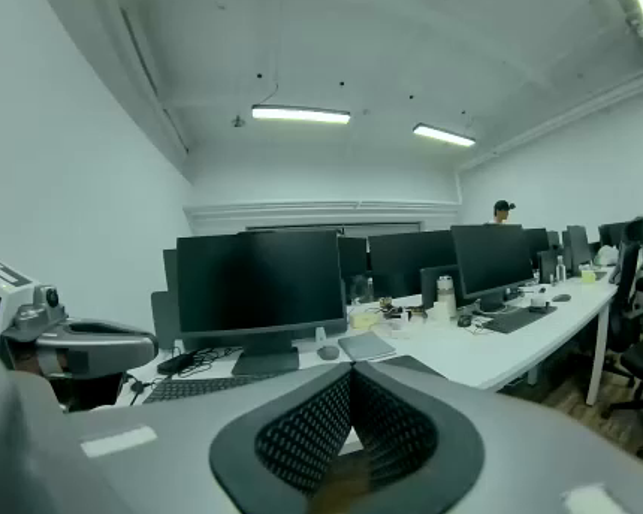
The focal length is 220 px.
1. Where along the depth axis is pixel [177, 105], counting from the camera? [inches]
105.8 in
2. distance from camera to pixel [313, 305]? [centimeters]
73.1 cm
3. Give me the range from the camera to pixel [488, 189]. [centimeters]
360.0 cm
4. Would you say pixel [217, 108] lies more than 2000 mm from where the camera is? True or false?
true
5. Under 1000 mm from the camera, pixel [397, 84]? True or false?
false
